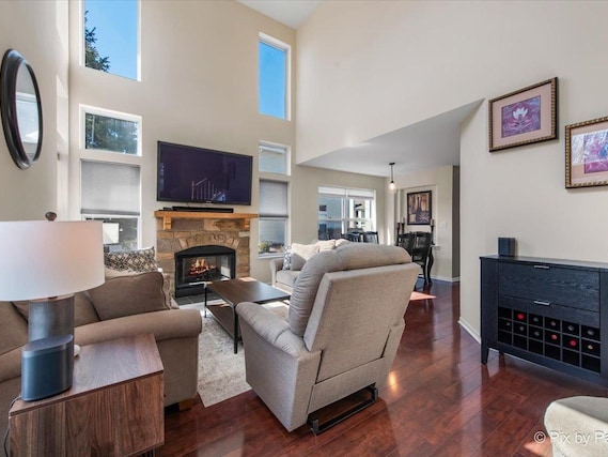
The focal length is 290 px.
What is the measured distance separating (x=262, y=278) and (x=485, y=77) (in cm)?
458

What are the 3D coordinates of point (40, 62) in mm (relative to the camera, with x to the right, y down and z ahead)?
(-2337, -1472, 2647)

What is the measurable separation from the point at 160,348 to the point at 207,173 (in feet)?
11.9

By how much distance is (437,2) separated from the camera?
312 cm

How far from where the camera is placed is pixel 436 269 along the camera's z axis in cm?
616

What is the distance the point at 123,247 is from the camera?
14.4 ft

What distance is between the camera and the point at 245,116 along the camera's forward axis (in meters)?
5.40

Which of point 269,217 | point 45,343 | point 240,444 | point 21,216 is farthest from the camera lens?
point 269,217

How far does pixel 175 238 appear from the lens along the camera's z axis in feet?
15.4

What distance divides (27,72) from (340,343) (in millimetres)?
2959

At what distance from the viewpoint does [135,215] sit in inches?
175

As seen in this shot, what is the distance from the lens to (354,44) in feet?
14.7

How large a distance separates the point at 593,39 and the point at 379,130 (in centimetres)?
221

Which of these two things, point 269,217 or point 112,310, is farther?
point 269,217

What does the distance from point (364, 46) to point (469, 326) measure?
4.09m

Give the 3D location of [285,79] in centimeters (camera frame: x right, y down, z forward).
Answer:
(-37, -316, 611)

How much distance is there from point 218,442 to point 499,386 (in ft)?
6.59

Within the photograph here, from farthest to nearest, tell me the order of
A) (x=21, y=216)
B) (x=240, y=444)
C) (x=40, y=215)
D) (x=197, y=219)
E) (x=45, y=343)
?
(x=197, y=219)
(x=40, y=215)
(x=21, y=216)
(x=240, y=444)
(x=45, y=343)

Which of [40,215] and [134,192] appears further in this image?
[134,192]

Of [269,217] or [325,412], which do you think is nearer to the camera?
[325,412]

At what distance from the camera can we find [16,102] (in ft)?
6.49

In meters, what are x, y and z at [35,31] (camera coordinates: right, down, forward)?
(-2.25, -1.66, 2.51)

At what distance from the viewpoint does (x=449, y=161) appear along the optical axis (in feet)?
17.5
